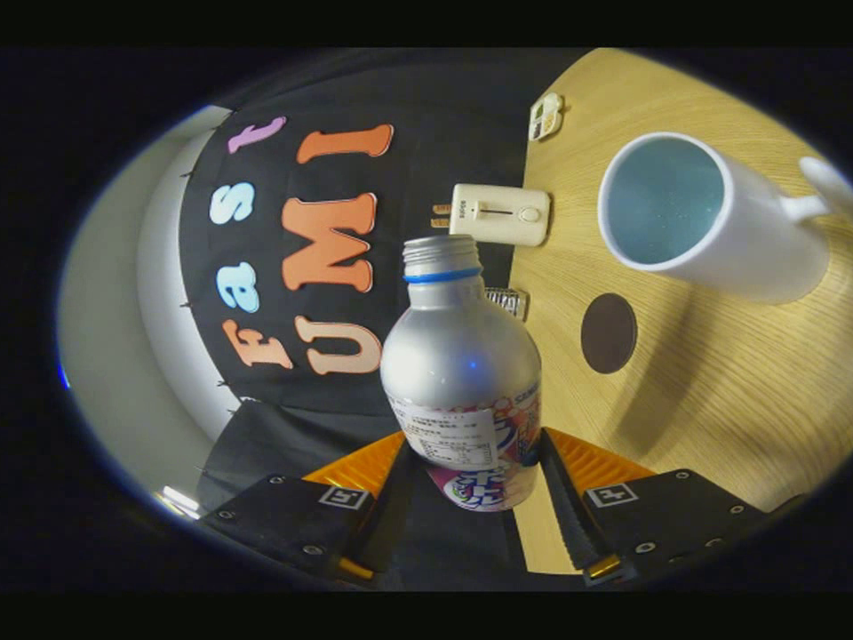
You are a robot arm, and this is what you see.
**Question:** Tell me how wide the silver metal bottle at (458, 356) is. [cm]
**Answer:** Around 6.1 centimeters.

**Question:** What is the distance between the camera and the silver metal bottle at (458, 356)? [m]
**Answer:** Around 0.096 meters.

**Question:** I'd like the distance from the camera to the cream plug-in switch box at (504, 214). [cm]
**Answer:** Around 41.0 centimeters.

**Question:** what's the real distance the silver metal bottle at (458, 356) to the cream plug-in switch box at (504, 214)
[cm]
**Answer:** Around 38.5 centimeters.

